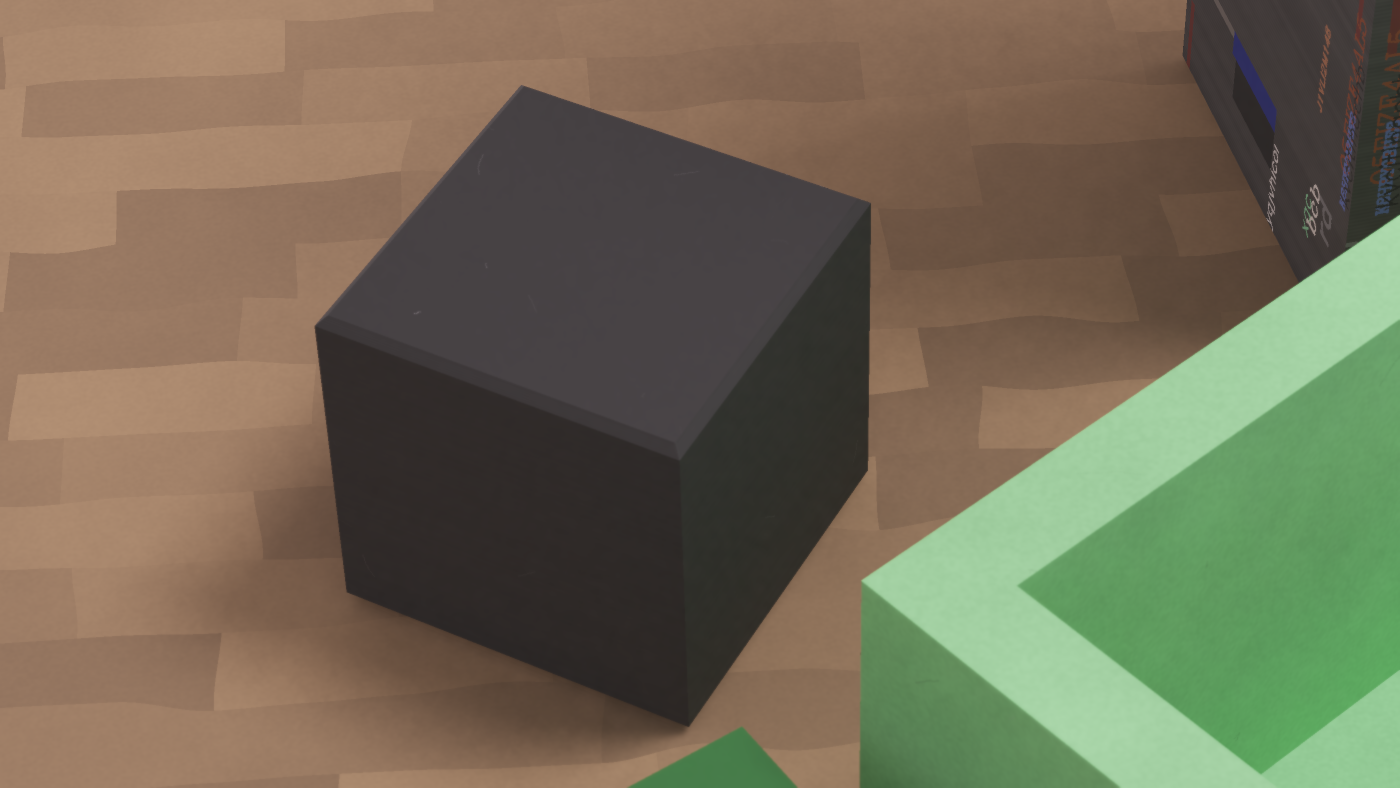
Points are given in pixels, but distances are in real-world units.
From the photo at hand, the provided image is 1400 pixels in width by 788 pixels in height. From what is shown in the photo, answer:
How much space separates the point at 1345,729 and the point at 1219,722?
3.0 centimetres

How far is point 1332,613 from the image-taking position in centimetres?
52.5

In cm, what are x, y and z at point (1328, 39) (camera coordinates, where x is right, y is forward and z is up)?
(8.8, 57.2, 5.0)

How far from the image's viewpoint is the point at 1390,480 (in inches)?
20.28

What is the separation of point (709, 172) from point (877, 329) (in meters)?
0.064

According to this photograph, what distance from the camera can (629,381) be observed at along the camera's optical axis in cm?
51.8

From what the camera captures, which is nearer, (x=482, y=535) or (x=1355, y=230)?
(x=482, y=535)

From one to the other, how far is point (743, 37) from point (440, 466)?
0.454 ft

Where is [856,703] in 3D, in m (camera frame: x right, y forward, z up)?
(0.021, 0.550, -0.042)

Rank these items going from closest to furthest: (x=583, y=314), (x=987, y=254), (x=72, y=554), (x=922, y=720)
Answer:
(x=922, y=720)
(x=583, y=314)
(x=72, y=554)
(x=987, y=254)

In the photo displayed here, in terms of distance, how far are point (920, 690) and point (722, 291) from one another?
0.082m

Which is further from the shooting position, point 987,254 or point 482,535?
point 987,254

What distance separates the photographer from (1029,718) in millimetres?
450

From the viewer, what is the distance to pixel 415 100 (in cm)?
64.1

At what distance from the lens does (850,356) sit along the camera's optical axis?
55.6 centimetres

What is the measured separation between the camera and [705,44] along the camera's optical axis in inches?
25.54

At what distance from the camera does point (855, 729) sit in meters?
0.547
